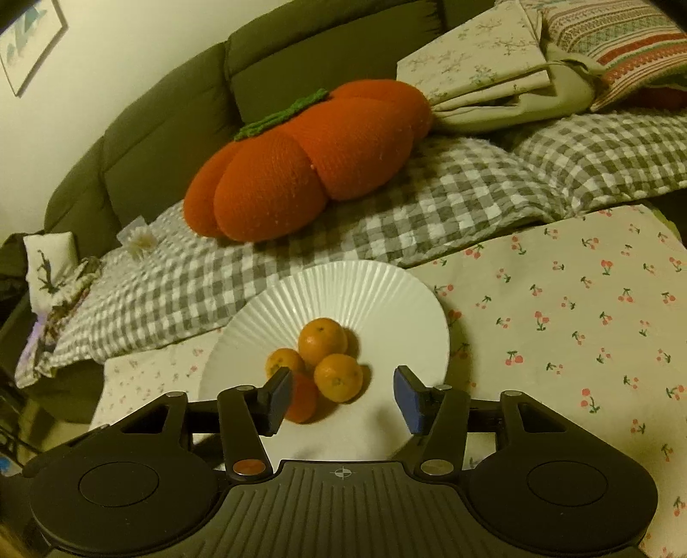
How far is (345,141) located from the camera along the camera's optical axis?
0.942ft

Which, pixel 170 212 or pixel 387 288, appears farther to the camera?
pixel 170 212

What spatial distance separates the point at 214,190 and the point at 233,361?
0.651 ft

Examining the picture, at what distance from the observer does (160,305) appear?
0.400 m

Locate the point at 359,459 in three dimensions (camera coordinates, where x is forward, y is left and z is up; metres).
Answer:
(0.175, -0.009, -0.097)

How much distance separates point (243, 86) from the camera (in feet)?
2.262

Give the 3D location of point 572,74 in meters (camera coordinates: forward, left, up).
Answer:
(0.275, -0.314, 0.307)

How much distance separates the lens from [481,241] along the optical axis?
282mm

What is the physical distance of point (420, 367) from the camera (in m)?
0.207

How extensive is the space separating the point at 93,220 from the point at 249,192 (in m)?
1.013

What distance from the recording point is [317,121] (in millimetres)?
302

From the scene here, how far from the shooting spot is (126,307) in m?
0.429

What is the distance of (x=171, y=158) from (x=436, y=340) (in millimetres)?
902

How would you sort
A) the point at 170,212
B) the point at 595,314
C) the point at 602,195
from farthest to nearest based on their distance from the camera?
the point at 170,212, the point at 602,195, the point at 595,314

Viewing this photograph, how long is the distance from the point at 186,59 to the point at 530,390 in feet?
3.948

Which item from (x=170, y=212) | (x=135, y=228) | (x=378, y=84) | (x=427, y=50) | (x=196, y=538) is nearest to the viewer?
(x=196, y=538)

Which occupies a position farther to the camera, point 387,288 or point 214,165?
point 214,165

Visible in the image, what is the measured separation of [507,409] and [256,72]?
0.894m

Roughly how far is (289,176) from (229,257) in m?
0.143

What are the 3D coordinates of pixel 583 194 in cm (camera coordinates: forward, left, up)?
(24.8, -24.4, 10.5)

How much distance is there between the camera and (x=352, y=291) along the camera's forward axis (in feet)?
0.942

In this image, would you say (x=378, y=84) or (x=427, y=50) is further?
(x=427, y=50)

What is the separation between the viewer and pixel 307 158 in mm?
296
